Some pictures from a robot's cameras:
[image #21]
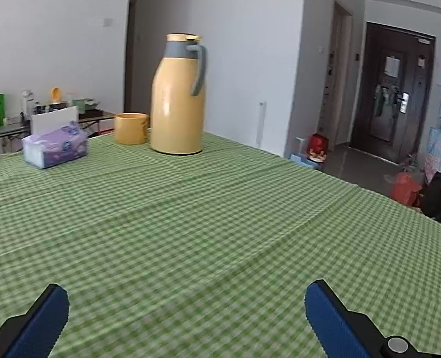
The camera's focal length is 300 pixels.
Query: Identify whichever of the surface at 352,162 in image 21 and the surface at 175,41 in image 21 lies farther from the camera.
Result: the surface at 352,162 in image 21
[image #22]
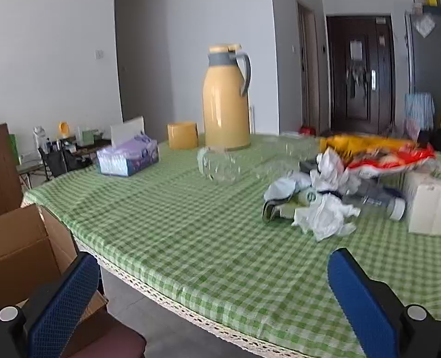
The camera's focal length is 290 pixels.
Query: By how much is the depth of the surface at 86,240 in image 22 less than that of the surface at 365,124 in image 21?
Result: 4.06 m
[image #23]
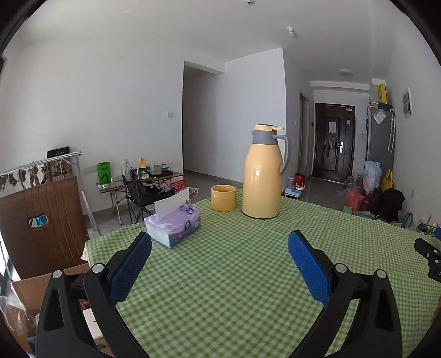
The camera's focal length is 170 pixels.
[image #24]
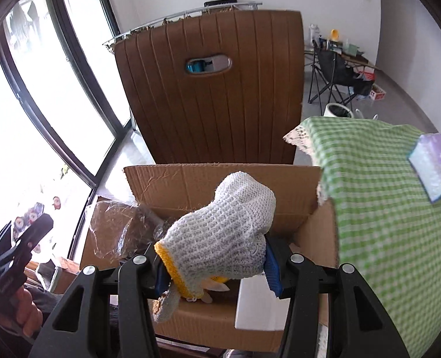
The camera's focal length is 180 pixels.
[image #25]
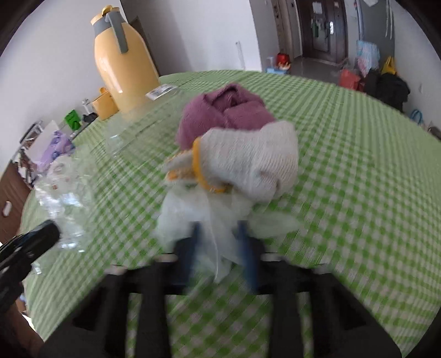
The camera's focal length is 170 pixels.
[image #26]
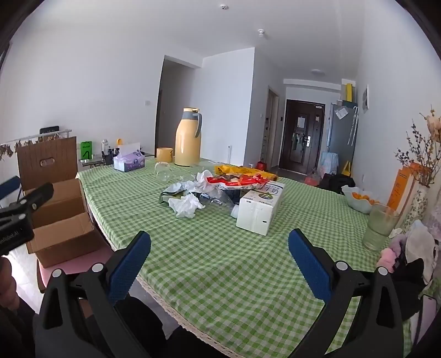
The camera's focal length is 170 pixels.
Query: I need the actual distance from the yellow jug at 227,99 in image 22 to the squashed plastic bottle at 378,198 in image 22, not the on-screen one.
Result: 0.53 m
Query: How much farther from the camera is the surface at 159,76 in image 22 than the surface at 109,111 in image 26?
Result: 1.73 m
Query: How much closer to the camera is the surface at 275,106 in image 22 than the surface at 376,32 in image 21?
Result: 0.83 m
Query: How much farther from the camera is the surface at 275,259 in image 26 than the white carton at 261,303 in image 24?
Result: 0.11 m
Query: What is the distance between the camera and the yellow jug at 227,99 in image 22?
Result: 0.79 m
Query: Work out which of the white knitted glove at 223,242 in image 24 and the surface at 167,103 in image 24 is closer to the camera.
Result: the white knitted glove at 223,242 in image 24
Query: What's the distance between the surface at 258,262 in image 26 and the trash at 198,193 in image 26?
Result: 0.23 m
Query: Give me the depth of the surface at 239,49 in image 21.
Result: 3.12 m
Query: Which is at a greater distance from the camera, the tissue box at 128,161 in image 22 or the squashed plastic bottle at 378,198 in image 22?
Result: the tissue box
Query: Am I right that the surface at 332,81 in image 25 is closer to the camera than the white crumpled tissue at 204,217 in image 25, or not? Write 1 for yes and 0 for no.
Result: 0
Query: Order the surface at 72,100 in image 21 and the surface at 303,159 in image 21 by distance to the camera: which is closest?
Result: the surface at 72,100 in image 21
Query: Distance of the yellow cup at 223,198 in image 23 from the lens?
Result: 0.60 m
